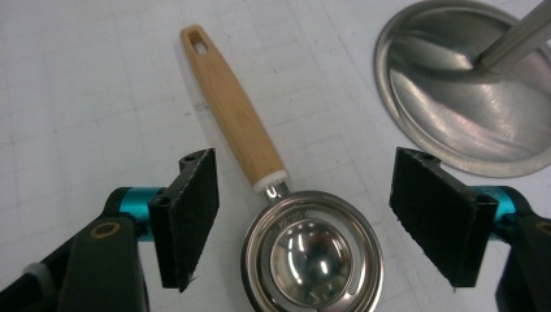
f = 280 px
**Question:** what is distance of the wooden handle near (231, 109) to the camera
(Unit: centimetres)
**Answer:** 16.3cm

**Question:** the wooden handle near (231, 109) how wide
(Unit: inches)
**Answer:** 0.9in

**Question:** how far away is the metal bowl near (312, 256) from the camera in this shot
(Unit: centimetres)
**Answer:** 14.5cm

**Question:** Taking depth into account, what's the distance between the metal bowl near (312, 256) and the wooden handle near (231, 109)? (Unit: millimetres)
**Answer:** 92mm

